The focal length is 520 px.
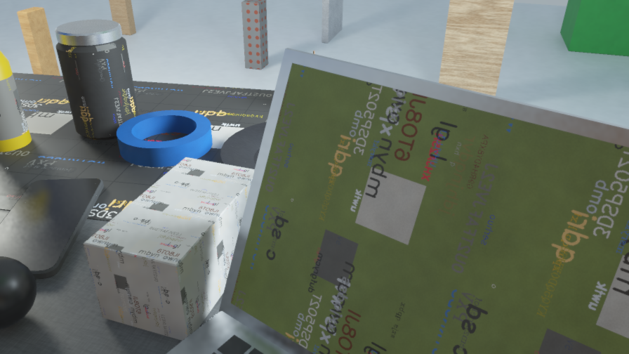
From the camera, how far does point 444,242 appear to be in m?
0.286

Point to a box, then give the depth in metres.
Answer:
(170, 248), 0.344 metres

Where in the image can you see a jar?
(96, 76)

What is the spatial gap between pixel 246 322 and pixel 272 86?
2.293m

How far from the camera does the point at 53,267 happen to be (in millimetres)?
421

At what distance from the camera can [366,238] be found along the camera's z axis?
0.312 meters

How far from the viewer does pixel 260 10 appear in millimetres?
2656

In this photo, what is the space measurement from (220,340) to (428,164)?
0.186 meters

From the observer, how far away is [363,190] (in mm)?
313

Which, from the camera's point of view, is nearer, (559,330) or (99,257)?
(559,330)

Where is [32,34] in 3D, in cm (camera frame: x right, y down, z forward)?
(-123.6, -62.3, 225.9)

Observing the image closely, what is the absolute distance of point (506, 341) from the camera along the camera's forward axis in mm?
268

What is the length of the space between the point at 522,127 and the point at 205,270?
0.233m

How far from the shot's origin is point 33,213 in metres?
0.488

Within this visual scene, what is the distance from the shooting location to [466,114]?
27.9 cm

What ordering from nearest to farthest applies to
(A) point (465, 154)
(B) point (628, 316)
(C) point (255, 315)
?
(B) point (628, 316) → (A) point (465, 154) → (C) point (255, 315)

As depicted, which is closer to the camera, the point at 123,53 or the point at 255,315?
the point at 255,315

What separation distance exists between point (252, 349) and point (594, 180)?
0.232m

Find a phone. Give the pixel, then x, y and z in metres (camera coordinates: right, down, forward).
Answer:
(48, 223), at (-0.245, 0.042, 0.474)

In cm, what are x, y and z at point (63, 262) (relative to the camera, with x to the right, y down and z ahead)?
(-21.2, 7.2, 43.5)
